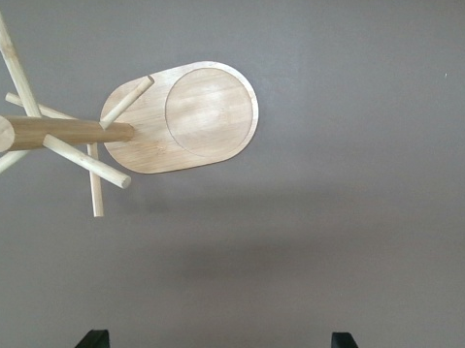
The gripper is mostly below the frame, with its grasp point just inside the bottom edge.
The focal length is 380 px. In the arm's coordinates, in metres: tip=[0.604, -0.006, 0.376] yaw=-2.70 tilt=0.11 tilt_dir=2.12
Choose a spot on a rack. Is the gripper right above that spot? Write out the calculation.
Rack: pixel (194, 114)
Going straight down, the gripper lands at: (236, 187)
Gap right in the image ≈ -0.055 m
Gap up in the image ≈ 0.102 m
Image right, in the arm's axes = (cos(yaw), sin(yaw)) = (cos(-2.70), sin(-2.70)) = (-0.904, -0.427)
Image up, in the arm's axes = (-sin(yaw), cos(yaw)) = (0.427, -0.904)
Move = gap right · image right + gap up · image up = -0.055 · (-0.904, -0.427) + 0.102 · (0.427, -0.904) = (0.093, -0.069) m
Goal = tip + move = (0.604, -0.006) + (0.093, -0.069) = (0.697, -0.075) m
Length of the move = √(0.093² + (-0.069)²) = 0.116 m
Lined up (within 0.02 m)? 0.116 ≥ 0.02, so no
